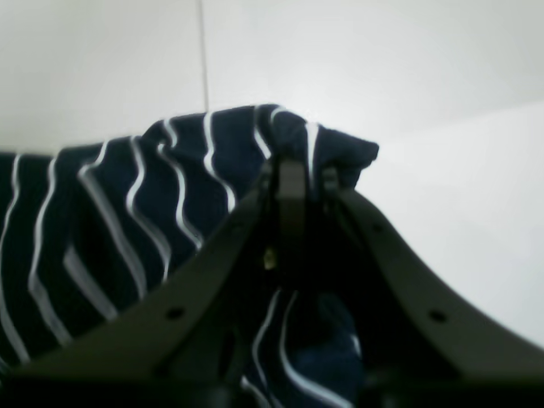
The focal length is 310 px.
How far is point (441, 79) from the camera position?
0.641ft

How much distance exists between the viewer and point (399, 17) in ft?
0.640

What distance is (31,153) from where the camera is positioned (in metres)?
0.226

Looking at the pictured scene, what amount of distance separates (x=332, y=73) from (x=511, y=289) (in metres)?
0.194

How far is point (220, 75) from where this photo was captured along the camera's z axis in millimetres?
212

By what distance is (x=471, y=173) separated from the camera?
19.7cm

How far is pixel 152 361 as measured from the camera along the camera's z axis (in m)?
0.049

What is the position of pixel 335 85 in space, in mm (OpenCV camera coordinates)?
(43, -79, 203)

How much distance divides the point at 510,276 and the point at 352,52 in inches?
7.40

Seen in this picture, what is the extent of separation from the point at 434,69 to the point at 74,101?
24.3cm

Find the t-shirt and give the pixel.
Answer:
(113,198)

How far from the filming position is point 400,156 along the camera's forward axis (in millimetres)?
202

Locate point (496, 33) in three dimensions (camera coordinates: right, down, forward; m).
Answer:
(0.148, -0.113, 0.189)

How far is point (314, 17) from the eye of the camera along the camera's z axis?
20.2cm

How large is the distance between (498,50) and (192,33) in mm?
203

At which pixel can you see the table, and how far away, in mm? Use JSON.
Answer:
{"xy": [452, 84], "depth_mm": 195}
